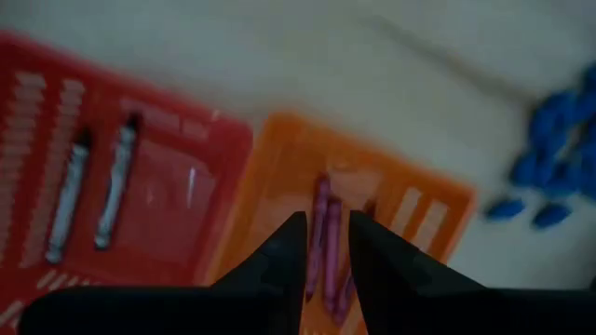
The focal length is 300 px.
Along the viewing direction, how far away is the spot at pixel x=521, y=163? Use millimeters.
196

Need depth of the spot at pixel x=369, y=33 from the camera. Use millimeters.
176

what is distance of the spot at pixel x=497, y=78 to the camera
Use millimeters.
185

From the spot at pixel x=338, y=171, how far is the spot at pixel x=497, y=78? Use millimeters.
113

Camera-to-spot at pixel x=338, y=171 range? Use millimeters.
193

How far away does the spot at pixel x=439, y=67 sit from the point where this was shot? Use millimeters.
182

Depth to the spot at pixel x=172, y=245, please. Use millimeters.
197

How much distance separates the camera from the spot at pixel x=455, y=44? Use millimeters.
180

